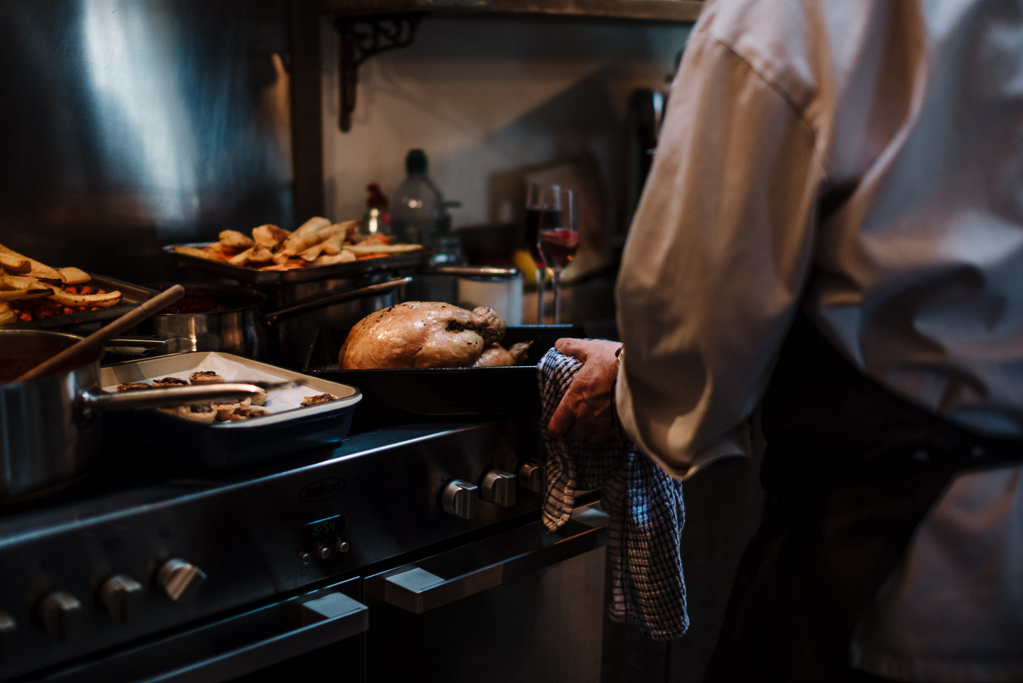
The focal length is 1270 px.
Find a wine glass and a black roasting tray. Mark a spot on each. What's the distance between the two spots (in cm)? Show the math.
Wine glass: pixel (538, 223), depth ≈ 188.3 cm
Black roasting tray: pixel (445, 380), depth ≈ 144.0 cm
Difference in the image plane ≈ 24.7 cm
Depth difference = 188.3 − 144.0 = 44.3 cm
Straight-line distance = √(difference in the image plane² + depth difference²) = √(24.7² + 44.3²) = 50.7 cm
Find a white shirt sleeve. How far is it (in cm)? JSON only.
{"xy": [714, 259], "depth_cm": 110.8}
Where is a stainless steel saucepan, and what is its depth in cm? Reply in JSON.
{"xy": [244, 316], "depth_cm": 152.2}
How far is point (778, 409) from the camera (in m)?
1.221
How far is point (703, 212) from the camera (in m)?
1.107
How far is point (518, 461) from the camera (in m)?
1.507
